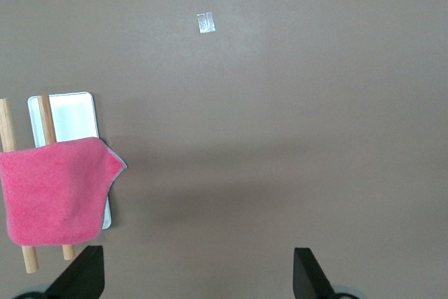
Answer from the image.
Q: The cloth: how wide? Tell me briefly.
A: 156 millimetres
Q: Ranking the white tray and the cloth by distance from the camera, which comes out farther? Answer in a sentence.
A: The white tray is farther.
